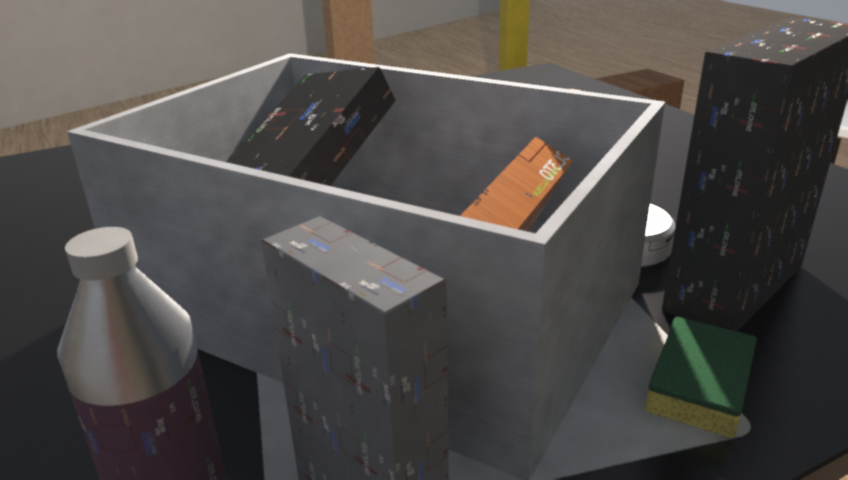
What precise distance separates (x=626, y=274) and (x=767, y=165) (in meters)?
0.137

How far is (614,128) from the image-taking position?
1.864 feet

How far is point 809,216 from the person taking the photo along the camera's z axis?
60.8 centimetres

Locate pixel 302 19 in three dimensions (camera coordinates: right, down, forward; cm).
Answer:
(-73.4, -133.2, 417.8)

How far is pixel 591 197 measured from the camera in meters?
0.412

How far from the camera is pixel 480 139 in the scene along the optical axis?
2.088 feet

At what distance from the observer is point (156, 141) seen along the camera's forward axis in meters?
0.584

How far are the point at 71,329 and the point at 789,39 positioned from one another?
51.3 centimetres

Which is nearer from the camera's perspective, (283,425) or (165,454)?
(165,454)

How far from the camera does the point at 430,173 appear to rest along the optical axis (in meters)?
0.682

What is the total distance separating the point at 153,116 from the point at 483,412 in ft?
1.203

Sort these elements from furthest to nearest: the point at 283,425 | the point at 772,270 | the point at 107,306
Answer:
the point at 772,270
the point at 283,425
the point at 107,306

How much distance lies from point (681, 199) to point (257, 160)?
33.8cm

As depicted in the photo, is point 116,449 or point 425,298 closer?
point 425,298

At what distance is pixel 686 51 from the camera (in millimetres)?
4151

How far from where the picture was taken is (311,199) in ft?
1.380

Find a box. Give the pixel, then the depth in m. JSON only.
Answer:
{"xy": [755, 168], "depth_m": 0.491}

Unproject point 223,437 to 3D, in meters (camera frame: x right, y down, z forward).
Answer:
(-0.137, 0.135, 0.474)
